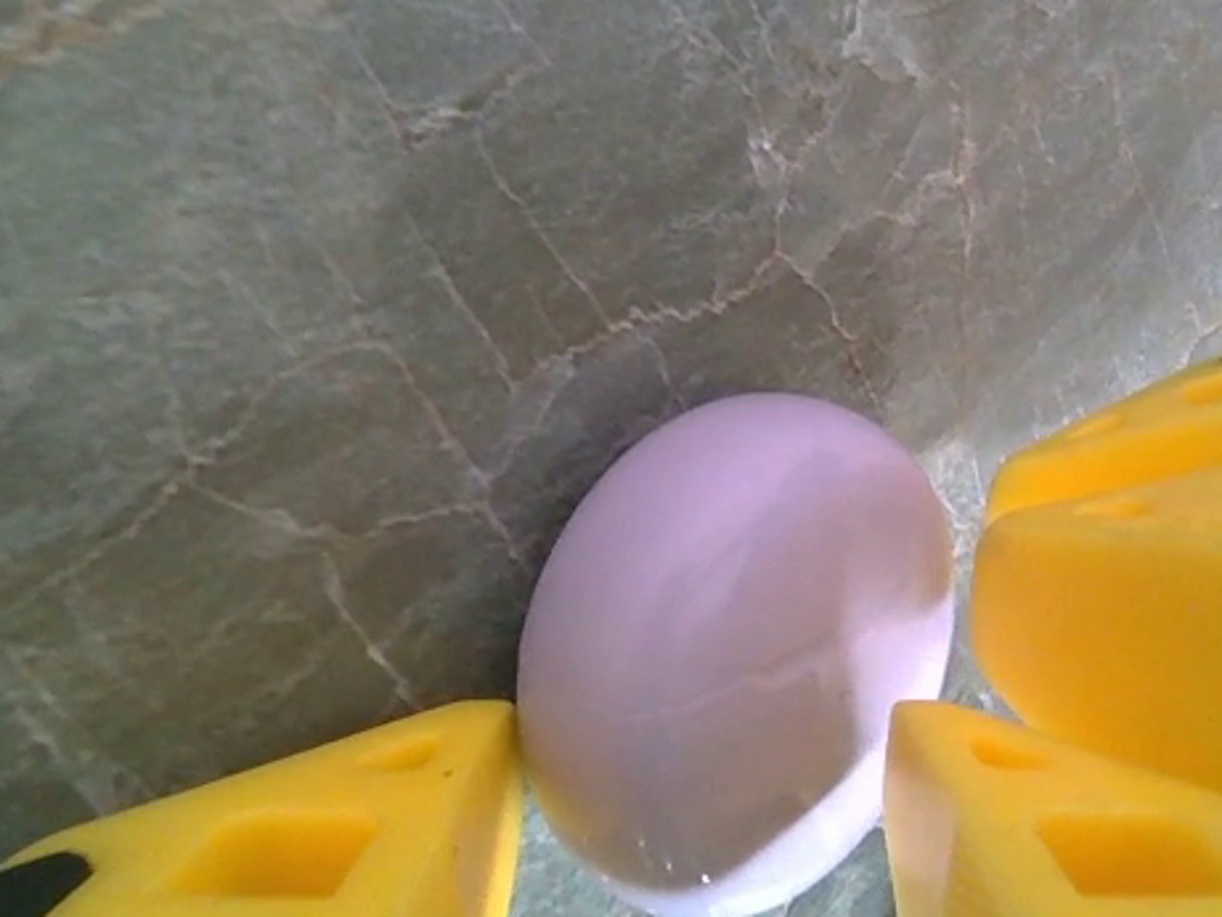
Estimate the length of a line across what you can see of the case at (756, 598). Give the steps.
Real span ≈ 4.7 cm
Edge pixels: (616, 885), (848, 412)
Span in the image = √((848 - 616)² + (885 - 412)²) = 527 px
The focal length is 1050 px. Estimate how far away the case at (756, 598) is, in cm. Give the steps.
Distance from the camera = focal length × real span / span in the image = 1050 × 4.7 / 527 = 9.4 cm
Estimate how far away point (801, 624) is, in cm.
9.1
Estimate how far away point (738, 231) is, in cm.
10.5
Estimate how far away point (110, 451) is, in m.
0.07
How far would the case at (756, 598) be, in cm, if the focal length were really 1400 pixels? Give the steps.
Distance from the camera = focal length × real span / span in the image = 1400 × 4.7 / 527 = 12.5 cm
